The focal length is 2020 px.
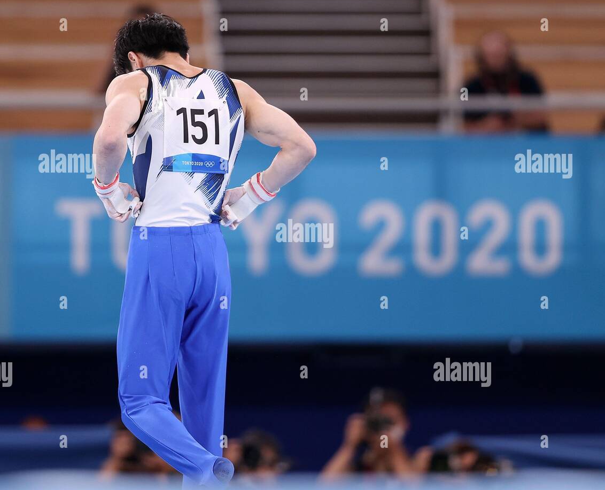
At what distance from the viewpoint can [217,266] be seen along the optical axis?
8.09 m

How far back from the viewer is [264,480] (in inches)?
432

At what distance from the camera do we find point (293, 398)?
12697 mm

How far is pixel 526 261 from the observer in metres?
11.9

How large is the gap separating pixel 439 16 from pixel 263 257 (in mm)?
4283

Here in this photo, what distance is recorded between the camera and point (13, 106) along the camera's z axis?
11.4 meters

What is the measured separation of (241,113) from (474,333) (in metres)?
3.95

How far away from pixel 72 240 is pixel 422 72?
4.32 metres

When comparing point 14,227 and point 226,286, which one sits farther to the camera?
point 14,227

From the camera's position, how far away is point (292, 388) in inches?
502

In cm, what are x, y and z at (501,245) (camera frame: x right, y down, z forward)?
(117, 0, 1183)

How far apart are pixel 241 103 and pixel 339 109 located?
352 cm

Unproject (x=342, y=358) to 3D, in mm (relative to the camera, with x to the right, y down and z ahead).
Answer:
(249, 700, 12464)

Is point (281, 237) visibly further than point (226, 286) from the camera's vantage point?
Yes

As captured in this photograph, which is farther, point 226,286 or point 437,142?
point 437,142

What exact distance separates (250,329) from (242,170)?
3.06 feet

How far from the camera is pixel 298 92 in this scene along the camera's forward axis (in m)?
14.5

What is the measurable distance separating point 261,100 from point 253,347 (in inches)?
146

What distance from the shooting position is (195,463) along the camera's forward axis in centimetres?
757

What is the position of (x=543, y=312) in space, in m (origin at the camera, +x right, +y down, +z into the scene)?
(1.42, 0.40, 11.88)

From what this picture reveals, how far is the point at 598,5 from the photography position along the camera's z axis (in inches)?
646
